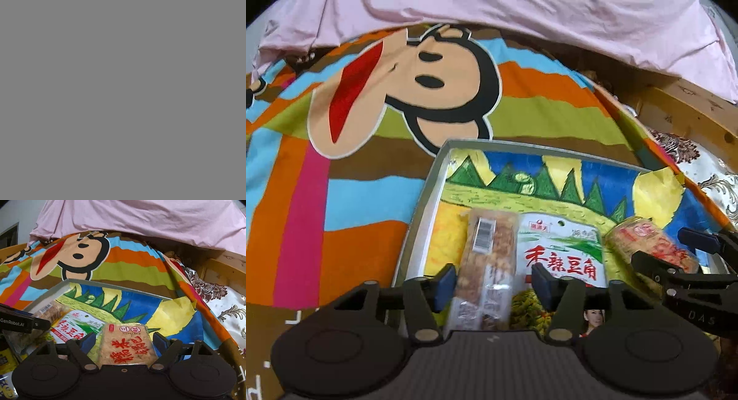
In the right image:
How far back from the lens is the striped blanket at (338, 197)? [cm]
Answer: Estimated at 18.3 cm.
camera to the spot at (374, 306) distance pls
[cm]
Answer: Close to 7.2 cm.
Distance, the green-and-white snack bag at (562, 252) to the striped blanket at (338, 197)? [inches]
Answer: 8.5 in or so.
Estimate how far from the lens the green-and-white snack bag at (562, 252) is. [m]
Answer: It's 0.193 m away.
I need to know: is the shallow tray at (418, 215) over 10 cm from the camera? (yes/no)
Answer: yes
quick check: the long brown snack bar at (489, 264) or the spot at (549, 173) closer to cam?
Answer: The long brown snack bar at (489, 264) is the nearer one.
